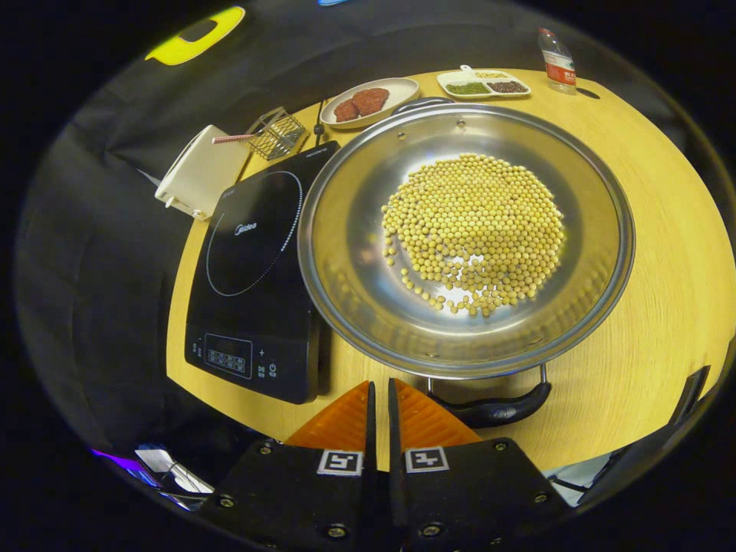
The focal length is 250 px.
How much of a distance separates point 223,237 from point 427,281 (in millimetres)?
307

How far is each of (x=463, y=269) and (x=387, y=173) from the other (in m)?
0.141

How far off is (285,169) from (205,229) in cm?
32.1

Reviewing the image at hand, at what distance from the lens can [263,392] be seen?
22.2cm

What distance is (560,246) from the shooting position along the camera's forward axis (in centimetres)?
16.2

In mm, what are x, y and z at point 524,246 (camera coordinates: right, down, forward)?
(132, -29, 176)

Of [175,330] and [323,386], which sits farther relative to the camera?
[175,330]

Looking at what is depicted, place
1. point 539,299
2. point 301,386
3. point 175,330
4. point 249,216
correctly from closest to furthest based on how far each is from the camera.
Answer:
point 539,299
point 301,386
point 249,216
point 175,330

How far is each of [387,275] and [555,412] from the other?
0.216 meters

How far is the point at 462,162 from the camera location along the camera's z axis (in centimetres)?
22.0

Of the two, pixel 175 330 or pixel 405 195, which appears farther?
pixel 175 330

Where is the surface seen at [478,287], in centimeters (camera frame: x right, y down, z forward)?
(9.0, 1.0, 18.7)

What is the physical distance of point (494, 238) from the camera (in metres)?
0.189

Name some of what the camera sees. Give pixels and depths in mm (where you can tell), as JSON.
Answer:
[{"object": "wire basket", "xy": [274, 132]}, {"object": "white appliance", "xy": [202, 172], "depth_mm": 373}, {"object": "meat plate", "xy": [370, 101], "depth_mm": 352}, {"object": "table", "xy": [658, 253]}, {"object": "bottle", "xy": [556, 54]}, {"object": "divided dish", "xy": [484, 83]}]

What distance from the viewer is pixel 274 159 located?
0.405 metres

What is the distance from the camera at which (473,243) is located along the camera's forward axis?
19.6 centimetres

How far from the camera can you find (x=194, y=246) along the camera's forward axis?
1.595 feet

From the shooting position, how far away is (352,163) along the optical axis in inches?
9.00
